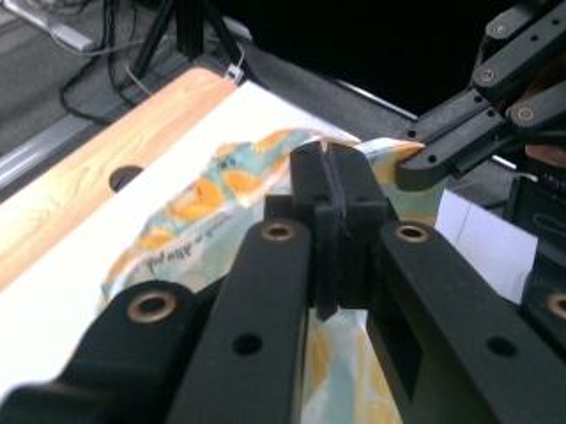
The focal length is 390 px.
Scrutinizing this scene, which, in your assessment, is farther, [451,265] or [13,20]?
[13,20]

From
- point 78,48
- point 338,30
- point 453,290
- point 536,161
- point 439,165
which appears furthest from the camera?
point 78,48

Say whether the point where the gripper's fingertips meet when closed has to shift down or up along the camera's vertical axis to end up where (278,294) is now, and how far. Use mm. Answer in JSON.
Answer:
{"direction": "down", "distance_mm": 18}

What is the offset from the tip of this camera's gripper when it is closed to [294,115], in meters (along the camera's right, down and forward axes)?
(0.009, -0.143, 0.483)

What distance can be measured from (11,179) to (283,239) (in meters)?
1.31

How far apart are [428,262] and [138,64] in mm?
1519

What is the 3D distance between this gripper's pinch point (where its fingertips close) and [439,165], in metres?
0.07

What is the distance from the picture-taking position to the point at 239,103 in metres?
0.59

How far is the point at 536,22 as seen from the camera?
0.495 feet

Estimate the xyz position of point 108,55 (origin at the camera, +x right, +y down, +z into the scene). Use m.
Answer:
(-0.666, -0.599, 1.485)

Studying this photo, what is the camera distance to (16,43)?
143.9cm

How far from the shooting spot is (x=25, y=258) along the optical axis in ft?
1.38

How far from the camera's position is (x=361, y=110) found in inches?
65.46

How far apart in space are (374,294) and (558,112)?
0.381 ft

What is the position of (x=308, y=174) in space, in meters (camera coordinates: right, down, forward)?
(0.007, -0.010, 0.105)

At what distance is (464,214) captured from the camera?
0.54m

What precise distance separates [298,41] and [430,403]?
1.51 meters

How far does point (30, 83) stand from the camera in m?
1.34

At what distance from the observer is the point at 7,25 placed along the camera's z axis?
1486 millimetres

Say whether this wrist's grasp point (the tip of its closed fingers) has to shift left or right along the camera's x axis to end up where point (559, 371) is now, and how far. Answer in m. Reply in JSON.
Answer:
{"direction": "right", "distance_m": 0.027}

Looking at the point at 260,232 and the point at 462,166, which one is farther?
the point at 462,166

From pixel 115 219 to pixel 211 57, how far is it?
4.392ft

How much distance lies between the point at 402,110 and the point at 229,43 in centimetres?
70.8

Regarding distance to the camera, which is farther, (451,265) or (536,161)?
(536,161)

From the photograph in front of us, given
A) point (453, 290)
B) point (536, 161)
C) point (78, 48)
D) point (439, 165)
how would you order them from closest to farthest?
point (453, 290), point (439, 165), point (536, 161), point (78, 48)

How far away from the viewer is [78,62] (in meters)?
1.45

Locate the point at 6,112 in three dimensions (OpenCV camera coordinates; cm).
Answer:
(-88.9, -32.1, 125.8)
